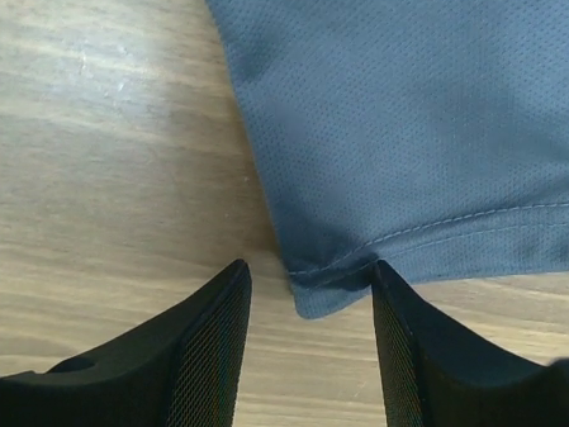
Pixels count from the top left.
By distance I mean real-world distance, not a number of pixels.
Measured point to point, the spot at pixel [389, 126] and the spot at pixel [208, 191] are 0.052 metres apart.
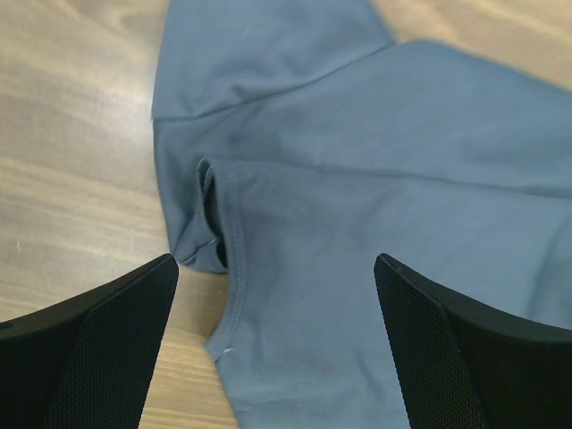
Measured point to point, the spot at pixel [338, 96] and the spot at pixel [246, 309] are 0.147 metres apart.
